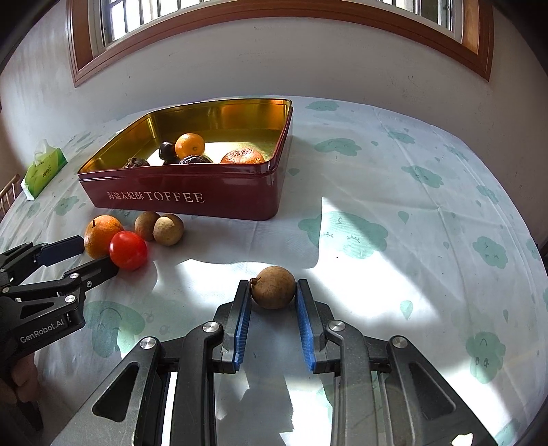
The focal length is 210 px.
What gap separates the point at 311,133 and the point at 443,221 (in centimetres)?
20.6

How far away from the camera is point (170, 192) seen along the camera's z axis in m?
0.158

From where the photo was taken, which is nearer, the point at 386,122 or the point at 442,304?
the point at 442,304

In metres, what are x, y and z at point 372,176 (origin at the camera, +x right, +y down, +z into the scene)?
(0.108, -0.061, 0.206)

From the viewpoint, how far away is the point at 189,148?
0.210 metres

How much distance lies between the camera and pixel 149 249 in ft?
0.494

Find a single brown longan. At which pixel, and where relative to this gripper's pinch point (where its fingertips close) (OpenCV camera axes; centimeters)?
[273,287], offset (-0.1, -0.8, -2.2)

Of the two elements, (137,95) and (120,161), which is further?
(137,95)

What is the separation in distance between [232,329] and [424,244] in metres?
0.165

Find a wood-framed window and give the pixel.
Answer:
(274,10)

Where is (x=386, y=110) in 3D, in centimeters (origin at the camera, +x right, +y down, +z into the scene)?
(25.1, -27.1, 36.0)

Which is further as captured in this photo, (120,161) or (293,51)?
(293,51)

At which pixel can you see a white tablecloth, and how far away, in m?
(393, 191), 0.190 m

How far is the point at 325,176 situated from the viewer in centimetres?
20.4

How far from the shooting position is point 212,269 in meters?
0.140

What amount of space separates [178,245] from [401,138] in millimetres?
364

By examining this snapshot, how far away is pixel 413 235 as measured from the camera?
15.4 cm

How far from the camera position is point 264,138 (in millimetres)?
262

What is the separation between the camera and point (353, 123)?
1.006 ft

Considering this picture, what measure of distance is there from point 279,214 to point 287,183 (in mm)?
42
